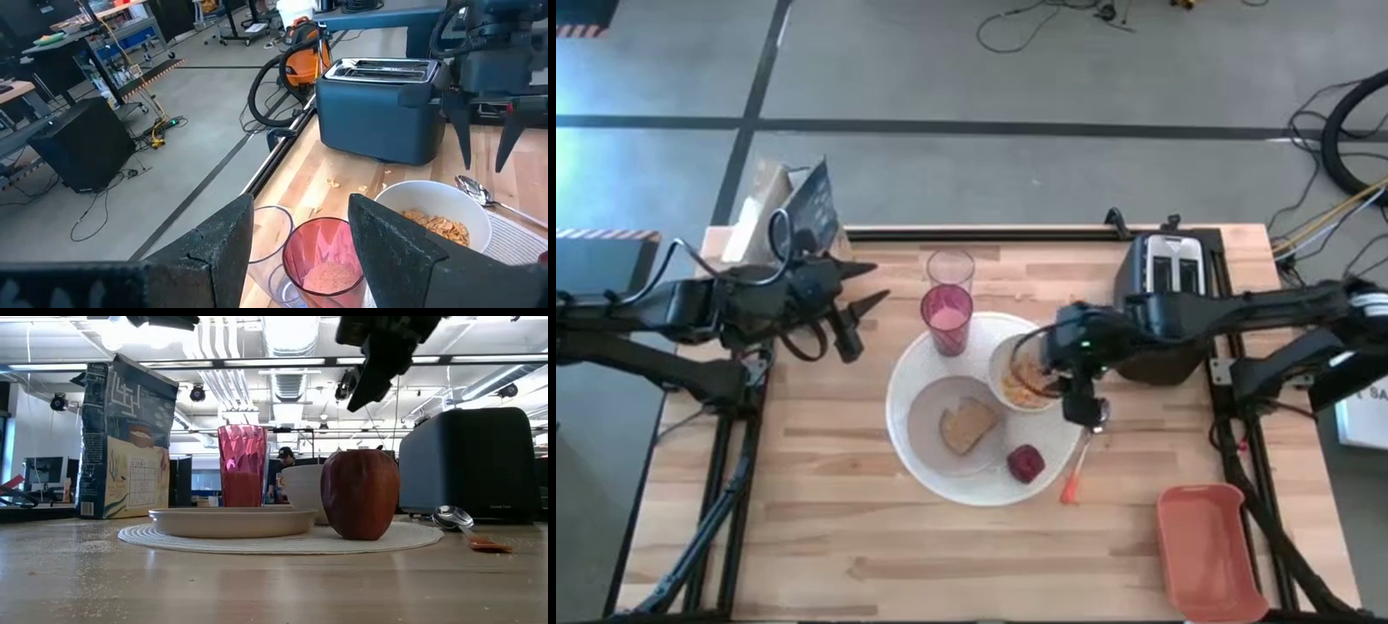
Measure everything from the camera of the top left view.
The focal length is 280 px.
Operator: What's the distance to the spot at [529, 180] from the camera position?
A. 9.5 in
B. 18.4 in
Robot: B.
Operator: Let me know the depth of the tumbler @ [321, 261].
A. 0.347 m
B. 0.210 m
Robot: A.
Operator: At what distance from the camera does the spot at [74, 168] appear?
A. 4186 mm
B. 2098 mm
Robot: B.
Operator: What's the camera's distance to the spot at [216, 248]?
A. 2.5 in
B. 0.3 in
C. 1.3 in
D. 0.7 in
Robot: A.
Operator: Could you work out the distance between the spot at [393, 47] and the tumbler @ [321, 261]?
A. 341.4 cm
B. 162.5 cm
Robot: A.
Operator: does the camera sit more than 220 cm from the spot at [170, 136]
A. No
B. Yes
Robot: B.
